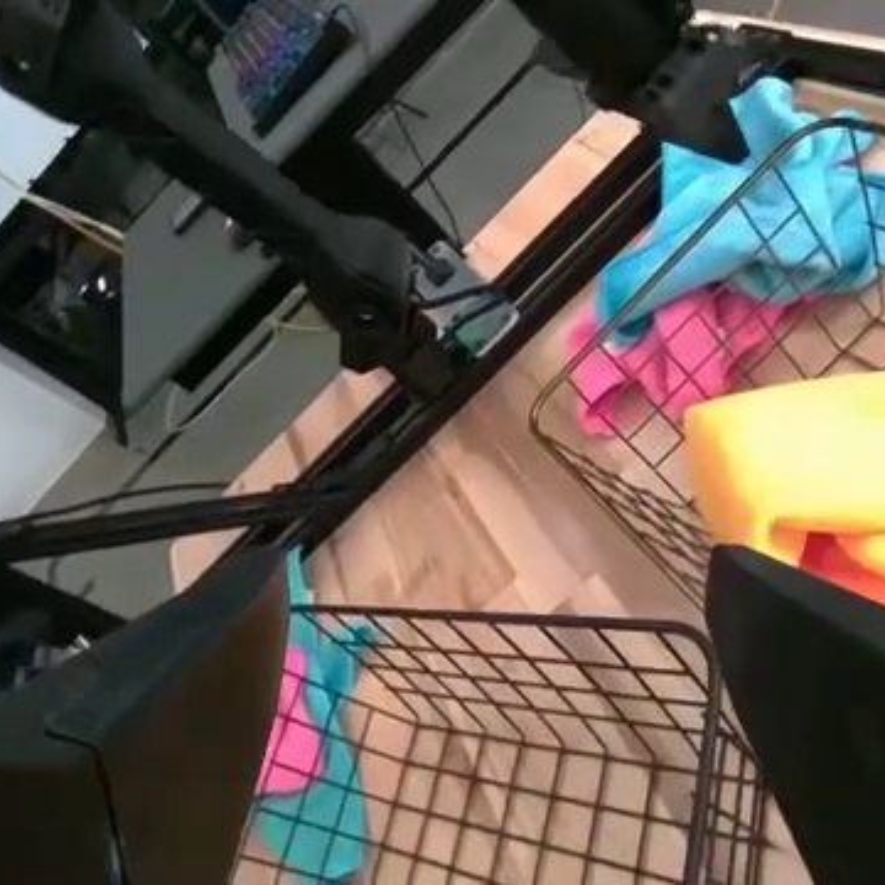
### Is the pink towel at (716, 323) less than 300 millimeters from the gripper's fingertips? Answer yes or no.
No

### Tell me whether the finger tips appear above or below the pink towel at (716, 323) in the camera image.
Below

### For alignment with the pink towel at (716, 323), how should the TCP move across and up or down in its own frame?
Right: 169 millimeters; down: 51 millimeters

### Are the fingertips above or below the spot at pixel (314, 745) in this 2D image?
Above

